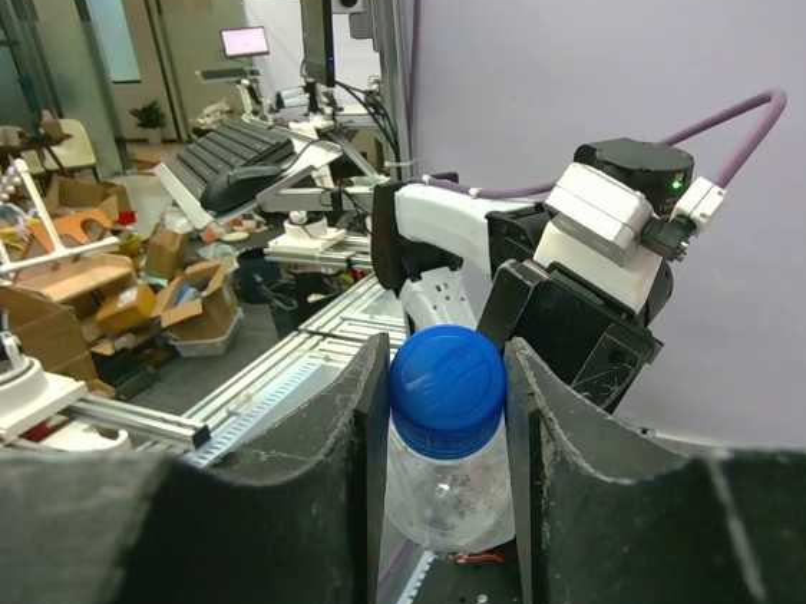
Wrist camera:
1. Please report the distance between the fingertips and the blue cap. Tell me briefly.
Straight-line range from the fingertips to the blue cap: 1.0 cm.
